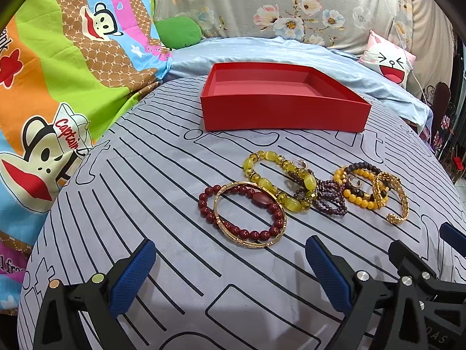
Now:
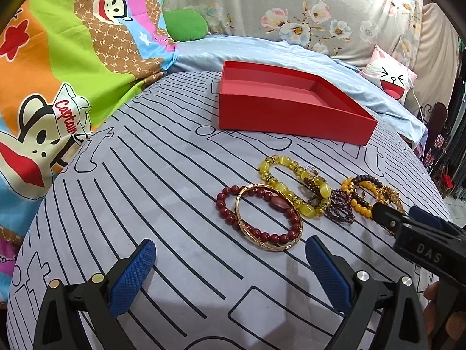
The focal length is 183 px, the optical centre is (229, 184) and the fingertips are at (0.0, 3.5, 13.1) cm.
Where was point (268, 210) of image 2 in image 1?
[251, 207]
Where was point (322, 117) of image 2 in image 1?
[313, 107]
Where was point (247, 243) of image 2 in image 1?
[227, 240]
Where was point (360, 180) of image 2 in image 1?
[354, 169]
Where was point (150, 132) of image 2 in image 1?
[142, 141]
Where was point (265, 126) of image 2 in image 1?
[252, 123]
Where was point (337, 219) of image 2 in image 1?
[327, 212]
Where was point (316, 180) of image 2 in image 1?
[300, 172]
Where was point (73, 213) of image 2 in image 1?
[74, 221]
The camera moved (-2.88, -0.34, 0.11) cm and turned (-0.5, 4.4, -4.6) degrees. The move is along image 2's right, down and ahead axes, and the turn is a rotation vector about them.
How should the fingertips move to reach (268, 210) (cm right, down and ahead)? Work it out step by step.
Same point in image 1: (251, 207)
Lens distortion: small
Without the rotation = (251, 207) rotated by (0.5, -4.4, 4.6) degrees = (235, 206)
Shift in x = 235 - 268 = -33 px
Pixels from centre = 235 - 229 = 6 px
Depth = (focal length * move right - pixels from centre * move ahead) / shift = (183 * (-2.88) - 6 * 0.11) / (-33) = (-527.04 - 0.66) / (-33) = -527.7 / (-33) = 16.0 cm
Right of the camera ≈ 3.6 cm
Down from the camera ≈ 2.3 cm
From the fingertips = (right, down, depth) - fingertips = (3.6, 2.3, 16.0) - (0.0, 3.5, 13.1) = (3.6, -1.2, 2.9) cm
Between the fingers? no
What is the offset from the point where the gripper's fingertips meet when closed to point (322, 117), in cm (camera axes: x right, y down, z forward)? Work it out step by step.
Same point in image 1: (313, 107)
Lens distortion: too large to triangulate
Depth by eye ≈ 20.4 cm
Right of the camera ≈ 12.1 cm
Down from the camera ≈ -8.8 cm
From the fingertips = (right, down, depth) - fingertips = (12.1, -8.8, 20.4) - (0.0, 3.5, 13.1) = (12.1, -12.3, 7.3) cm
Between the fingers? no
